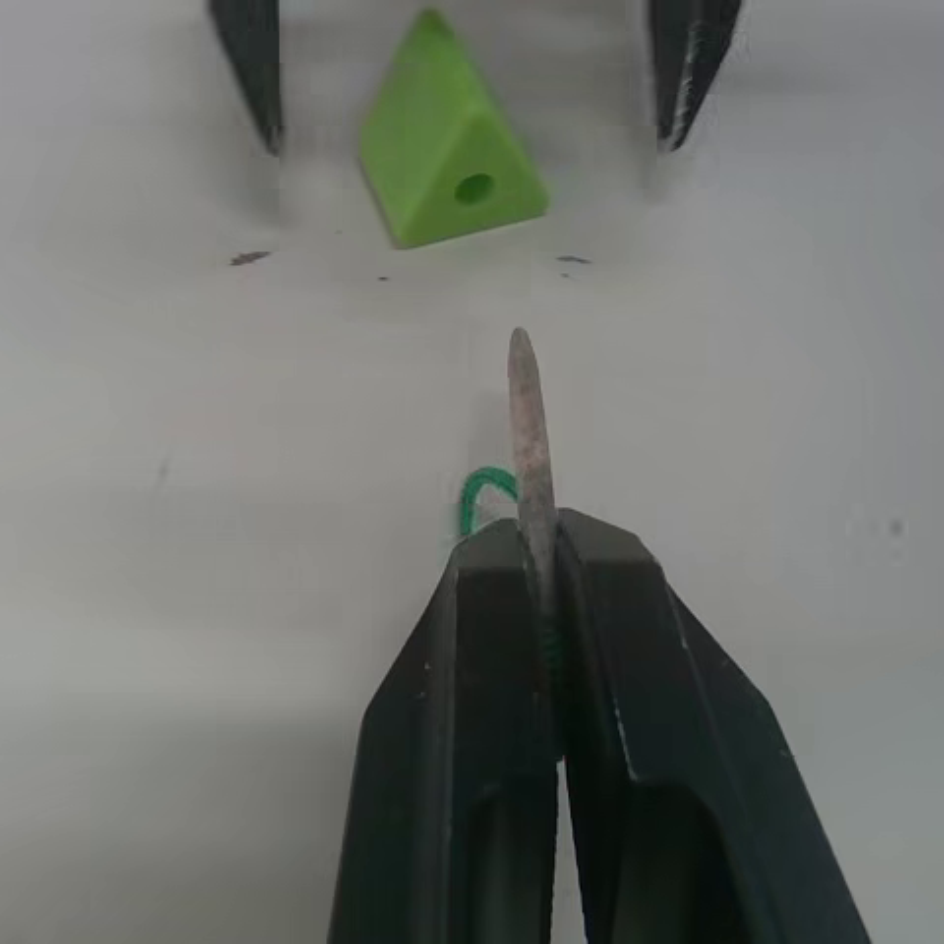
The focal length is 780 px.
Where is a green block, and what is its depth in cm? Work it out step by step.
Pixel: (449, 168)
Endpoints: (393, 62), (477, 231)
Size in the image = √((477 − 393)² + (231 − 62)²) = 189 px
Actual size ≈ 3.5 cm
Depth = focal length × actual size / size in the image = 780 × 3.5 / 189 = 14.4 cm
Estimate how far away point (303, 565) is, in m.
0.114
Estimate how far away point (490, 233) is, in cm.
15.1
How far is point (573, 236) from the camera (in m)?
0.150
